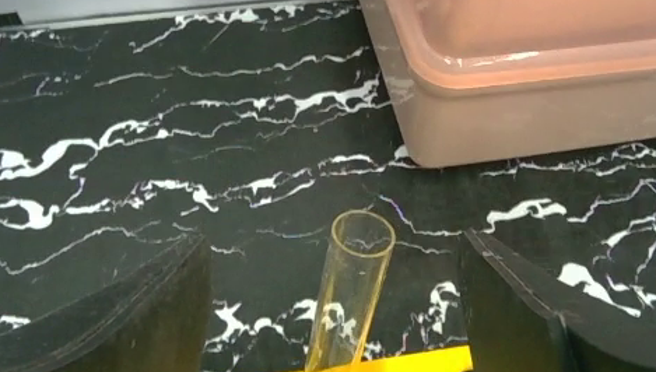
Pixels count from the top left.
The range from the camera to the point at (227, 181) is 15.4 inches.
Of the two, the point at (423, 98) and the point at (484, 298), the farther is the point at (423, 98).
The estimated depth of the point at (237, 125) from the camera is 16.3 inches.
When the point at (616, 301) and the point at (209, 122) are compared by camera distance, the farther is the point at (209, 122).
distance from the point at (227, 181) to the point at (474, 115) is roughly 6.4 inches
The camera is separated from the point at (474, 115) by 12.9 inches.
